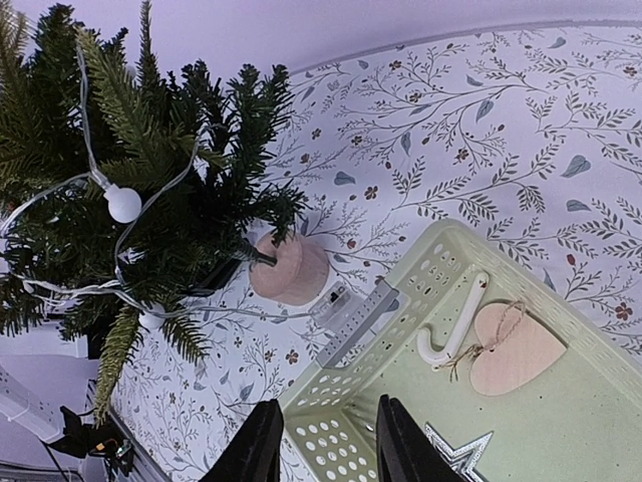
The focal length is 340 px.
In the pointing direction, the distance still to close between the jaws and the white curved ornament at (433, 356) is fourteen centimetres.
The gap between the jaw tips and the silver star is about twenty-two centimetres.
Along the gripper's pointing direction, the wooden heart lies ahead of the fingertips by ten centimetres.
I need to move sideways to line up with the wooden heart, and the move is fourteen centimetres right.
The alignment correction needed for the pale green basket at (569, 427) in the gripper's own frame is nineteen centimetres right and twelve centimetres down.
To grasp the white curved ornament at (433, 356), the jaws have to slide right.
